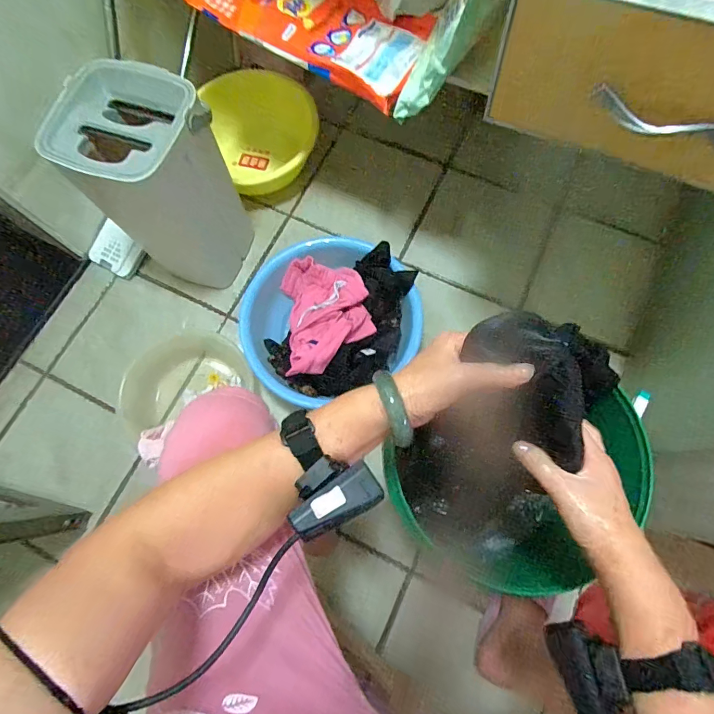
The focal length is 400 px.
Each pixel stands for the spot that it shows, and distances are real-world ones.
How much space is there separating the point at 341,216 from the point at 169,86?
1.548 ft

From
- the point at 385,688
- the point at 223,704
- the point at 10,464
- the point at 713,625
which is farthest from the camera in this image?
the point at 10,464

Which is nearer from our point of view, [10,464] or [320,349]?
[320,349]

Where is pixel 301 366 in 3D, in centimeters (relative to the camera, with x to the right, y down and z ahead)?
(-10.5, 1.8, 76.2)

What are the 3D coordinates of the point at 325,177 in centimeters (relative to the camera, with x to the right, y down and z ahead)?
(-7.9, -44.9, 101.3)

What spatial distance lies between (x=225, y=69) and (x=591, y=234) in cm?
98.7

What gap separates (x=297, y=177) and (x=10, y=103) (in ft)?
1.780

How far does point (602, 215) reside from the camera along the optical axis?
0.878 metres

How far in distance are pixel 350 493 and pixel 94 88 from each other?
2.361ft

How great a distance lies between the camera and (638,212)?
0.836 metres

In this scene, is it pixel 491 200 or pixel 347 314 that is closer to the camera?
pixel 347 314

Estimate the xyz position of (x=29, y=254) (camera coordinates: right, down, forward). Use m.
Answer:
(-0.672, -0.211, 0.831)

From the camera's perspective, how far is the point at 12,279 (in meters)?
0.828

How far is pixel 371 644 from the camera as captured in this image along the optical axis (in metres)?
0.742

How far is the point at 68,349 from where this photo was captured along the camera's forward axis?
0.914 m

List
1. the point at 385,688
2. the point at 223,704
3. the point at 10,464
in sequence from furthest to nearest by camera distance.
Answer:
the point at 10,464
the point at 385,688
the point at 223,704

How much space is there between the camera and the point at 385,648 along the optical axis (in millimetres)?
740

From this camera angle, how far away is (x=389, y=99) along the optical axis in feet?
2.052

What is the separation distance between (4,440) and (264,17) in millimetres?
944

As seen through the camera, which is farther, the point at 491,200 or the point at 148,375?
the point at 491,200

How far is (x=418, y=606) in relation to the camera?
30.00 inches

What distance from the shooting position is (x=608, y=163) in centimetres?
82.6

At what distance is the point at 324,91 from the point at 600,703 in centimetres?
112.3
